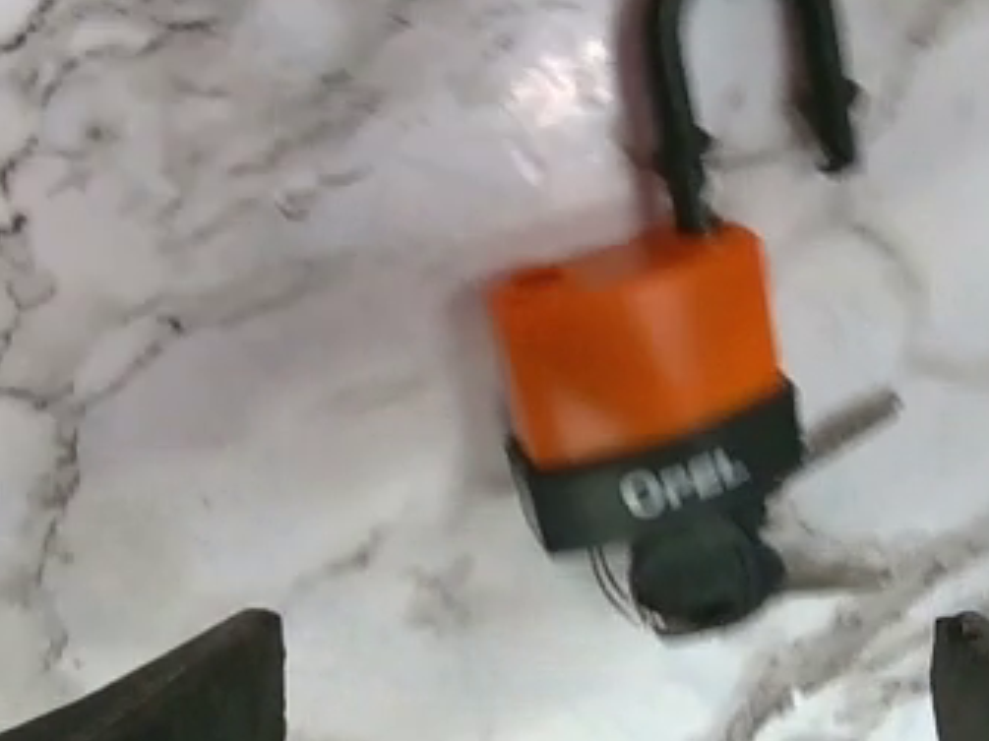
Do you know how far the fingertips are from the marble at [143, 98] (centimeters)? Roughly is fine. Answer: 9
